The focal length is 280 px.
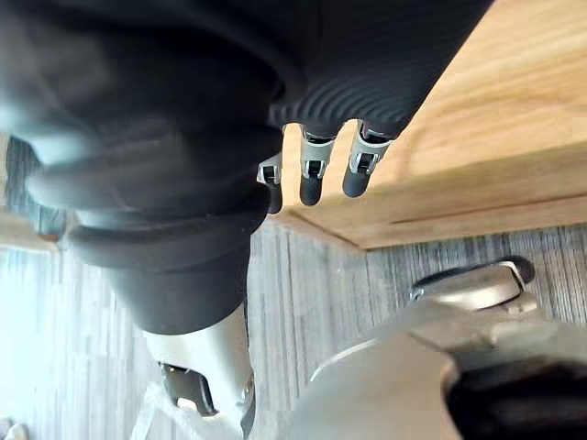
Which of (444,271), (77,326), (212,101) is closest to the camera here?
(212,101)

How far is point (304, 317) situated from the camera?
26.55 inches

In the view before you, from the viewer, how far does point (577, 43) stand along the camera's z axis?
14.7 centimetres

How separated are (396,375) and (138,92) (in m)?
0.091

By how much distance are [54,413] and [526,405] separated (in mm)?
1412

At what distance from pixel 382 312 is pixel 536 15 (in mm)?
539

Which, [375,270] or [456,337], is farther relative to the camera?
[375,270]

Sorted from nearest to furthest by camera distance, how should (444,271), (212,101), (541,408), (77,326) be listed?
(212,101) < (541,408) < (444,271) < (77,326)

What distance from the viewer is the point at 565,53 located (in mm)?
150

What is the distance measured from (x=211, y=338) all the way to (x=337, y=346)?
0.632 metres

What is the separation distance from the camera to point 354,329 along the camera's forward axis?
62.1 centimetres

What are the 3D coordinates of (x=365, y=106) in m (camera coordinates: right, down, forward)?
(0.023, -0.036, 0.081)

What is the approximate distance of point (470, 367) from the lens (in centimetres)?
7.4

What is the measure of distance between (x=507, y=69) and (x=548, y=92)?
0.086 feet

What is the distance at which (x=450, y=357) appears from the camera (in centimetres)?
7.8

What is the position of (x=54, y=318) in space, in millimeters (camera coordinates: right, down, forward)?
(-854, 324, 1016)

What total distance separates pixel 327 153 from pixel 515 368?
121 millimetres

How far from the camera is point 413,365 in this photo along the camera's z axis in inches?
3.21

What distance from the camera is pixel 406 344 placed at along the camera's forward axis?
0.090 meters

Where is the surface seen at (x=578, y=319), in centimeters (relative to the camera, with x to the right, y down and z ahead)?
(49.7, 15.1, 46.1)

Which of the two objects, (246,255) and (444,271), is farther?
(444,271)

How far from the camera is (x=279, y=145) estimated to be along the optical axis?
2.52 inches

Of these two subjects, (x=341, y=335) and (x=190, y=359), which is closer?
(x=190, y=359)
